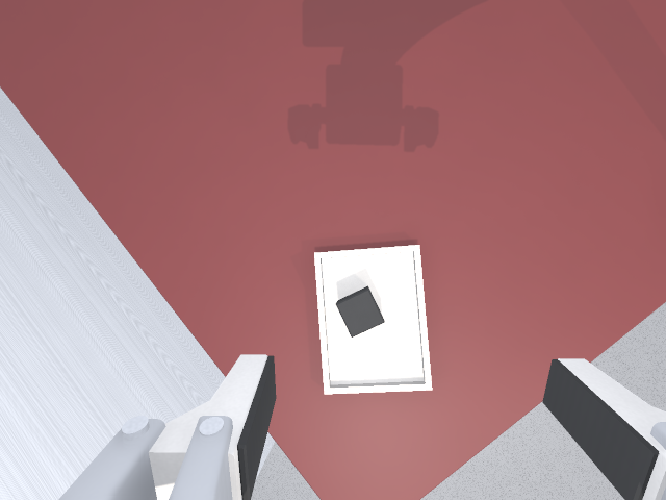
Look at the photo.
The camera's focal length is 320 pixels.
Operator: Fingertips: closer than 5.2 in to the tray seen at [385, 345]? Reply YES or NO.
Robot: NO
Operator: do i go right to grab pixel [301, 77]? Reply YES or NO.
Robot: NO
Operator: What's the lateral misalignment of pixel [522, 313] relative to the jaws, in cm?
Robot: right: 16.9 cm
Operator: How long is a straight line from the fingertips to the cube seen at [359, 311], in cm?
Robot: approximately 21.3 cm
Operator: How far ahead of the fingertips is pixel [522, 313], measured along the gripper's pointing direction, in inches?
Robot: approximately 8.7 in
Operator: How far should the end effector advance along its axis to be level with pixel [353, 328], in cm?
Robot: approximately 19.4 cm
